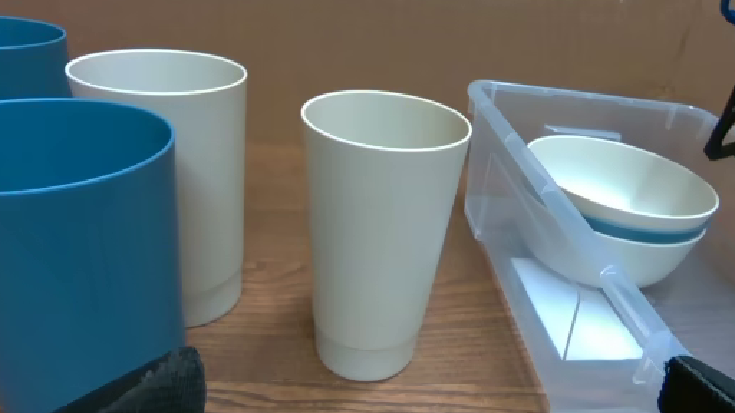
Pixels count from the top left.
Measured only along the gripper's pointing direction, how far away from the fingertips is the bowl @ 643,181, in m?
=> 0.38 metres
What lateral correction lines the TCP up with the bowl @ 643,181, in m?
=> 0.22 metres right
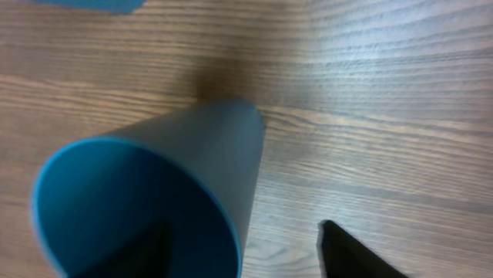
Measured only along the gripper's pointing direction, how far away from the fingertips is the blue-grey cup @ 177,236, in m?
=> 0.05 metres
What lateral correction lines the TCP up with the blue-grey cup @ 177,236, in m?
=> 0.04 metres left
